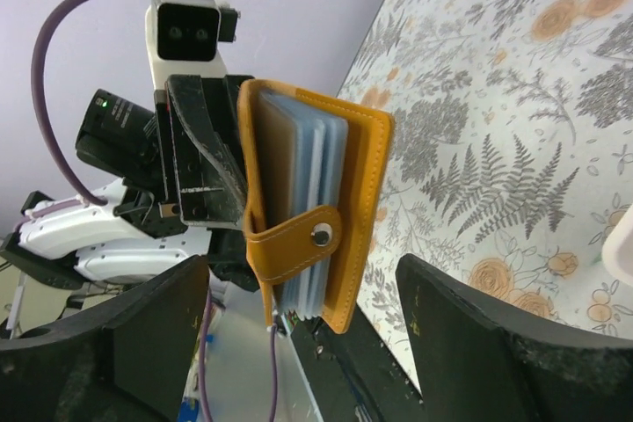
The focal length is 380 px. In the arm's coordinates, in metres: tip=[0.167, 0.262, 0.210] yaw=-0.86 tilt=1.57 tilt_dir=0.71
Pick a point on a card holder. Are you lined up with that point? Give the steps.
Card holder: pixel (286, 248)
Where the gripper would land if lowered vertically: (302, 262)
Error right in the picture ≈ 0.004 m
Error up in the picture ≈ 0.000 m
Picture right, in the arm's axes = (cos(yaw), sin(yaw)) = (cos(-0.86), sin(-0.86)) = (0.652, -0.758)
Picture up, in the arm's axes = (-sin(yaw), cos(yaw)) = (0.758, 0.652)
Move = error right * picture right + error up * picture up = 0.004 * (0.652, -0.758) + 0.000 * (0.758, 0.652) = (0.003, -0.003) m
New position = tip + move = (0.167, 0.262) + (0.003, -0.003) = (0.170, 0.259) m
Distance to move = sqrt(0.003^2 + (-0.003)^2) = 0.004 m
Lined up (within 0.02 m)? 0.004 < 0.02, so yes
